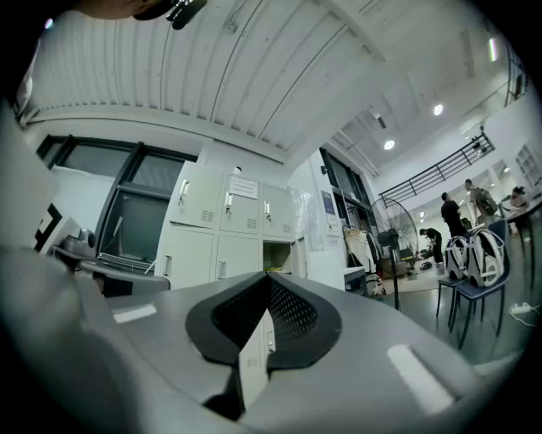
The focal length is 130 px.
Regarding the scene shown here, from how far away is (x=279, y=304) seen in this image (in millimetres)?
85

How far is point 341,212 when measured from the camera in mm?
3131

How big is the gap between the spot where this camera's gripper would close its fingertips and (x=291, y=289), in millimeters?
36

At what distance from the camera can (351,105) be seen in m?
0.992

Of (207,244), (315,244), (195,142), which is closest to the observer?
(207,244)

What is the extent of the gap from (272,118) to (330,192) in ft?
5.759

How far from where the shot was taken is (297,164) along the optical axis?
190.2cm

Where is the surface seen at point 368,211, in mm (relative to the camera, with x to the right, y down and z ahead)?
(3689, -77, 4126)

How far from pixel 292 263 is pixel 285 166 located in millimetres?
1545

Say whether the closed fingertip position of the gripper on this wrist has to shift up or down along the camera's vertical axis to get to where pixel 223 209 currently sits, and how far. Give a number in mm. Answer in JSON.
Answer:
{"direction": "up", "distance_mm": 77}

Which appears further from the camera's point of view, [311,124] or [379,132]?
[379,132]

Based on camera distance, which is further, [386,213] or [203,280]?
[386,213]

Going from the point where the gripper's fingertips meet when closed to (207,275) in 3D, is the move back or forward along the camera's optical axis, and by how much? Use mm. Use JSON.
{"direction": "forward", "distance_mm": 500}

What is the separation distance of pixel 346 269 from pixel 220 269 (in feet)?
4.541

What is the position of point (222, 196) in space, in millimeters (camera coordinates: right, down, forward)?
(-321, -115, 811)

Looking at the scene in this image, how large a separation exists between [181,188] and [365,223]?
4.836 meters

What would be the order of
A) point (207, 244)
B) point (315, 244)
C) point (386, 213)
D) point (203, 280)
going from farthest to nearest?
point (386, 213), point (315, 244), point (207, 244), point (203, 280)

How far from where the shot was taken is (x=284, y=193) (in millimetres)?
1117

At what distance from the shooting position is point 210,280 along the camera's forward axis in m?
0.603

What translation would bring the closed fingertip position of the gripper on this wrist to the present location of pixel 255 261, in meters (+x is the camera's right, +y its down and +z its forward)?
(-0.090, 0.248, 0.664)

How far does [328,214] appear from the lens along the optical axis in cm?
211.0

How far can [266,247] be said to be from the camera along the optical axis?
4.171 feet

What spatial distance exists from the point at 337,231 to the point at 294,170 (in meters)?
1.291

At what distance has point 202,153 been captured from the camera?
1.316 metres

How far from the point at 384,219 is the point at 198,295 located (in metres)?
6.314

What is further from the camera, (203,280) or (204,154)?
(204,154)

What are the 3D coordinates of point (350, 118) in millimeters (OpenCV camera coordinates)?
(907, -1090, 1120)
